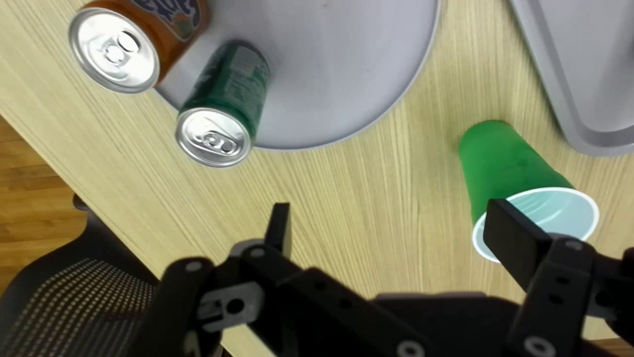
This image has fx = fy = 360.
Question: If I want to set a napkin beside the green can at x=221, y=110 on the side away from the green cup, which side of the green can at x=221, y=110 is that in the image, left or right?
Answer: Left

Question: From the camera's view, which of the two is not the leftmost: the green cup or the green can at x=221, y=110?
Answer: The green cup

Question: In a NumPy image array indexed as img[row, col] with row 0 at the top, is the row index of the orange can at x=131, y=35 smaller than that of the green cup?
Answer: Yes

